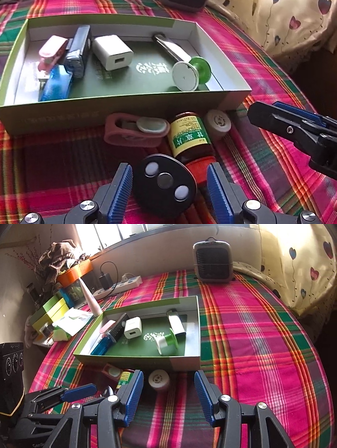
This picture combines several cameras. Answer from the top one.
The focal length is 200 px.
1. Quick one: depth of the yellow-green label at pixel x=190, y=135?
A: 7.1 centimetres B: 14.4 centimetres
B: 14.4 centimetres
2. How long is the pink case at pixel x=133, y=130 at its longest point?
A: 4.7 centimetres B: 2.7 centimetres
A: 4.7 centimetres
